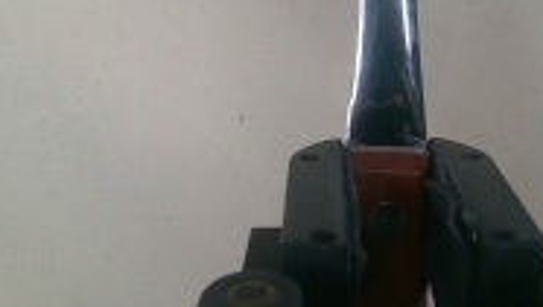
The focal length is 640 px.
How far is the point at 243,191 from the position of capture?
165 mm

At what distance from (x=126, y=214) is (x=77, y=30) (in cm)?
5.1

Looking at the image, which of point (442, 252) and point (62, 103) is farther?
point (62, 103)

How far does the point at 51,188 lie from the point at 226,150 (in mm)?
52

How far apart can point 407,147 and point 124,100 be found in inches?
3.96

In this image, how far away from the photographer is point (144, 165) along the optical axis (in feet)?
0.566

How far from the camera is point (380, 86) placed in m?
0.093

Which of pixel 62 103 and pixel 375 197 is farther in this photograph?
pixel 62 103

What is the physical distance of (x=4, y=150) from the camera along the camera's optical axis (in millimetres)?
184

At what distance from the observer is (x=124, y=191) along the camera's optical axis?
174mm

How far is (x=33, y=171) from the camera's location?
181 mm

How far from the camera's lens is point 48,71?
7.05 inches

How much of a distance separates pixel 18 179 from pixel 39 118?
0.060 feet

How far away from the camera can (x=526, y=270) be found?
7.1 cm

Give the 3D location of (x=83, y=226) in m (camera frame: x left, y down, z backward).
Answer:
(0.051, 0.020, -0.178)

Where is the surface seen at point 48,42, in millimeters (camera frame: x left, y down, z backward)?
(60, -30, -179)

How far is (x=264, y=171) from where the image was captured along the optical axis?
0.536 ft

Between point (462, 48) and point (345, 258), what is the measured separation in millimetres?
93

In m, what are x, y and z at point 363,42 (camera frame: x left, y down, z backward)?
(-0.014, -0.016, -0.093)

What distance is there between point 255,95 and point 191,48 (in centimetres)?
2.1

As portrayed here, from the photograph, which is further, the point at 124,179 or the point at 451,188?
the point at 124,179
